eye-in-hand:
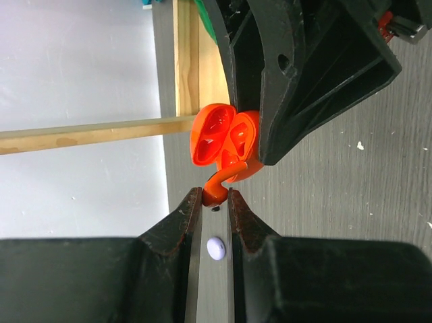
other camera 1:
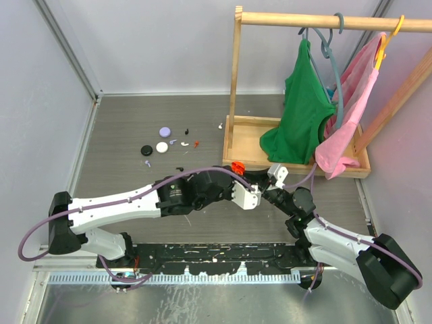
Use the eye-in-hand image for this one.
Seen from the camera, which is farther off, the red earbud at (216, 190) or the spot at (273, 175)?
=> spot at (273, 175)
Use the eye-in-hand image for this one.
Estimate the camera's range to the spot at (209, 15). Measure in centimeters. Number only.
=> 11.8
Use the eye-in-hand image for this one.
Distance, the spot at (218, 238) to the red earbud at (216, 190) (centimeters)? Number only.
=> 46.1
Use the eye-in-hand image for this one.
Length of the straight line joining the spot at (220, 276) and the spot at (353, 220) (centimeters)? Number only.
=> 36.5
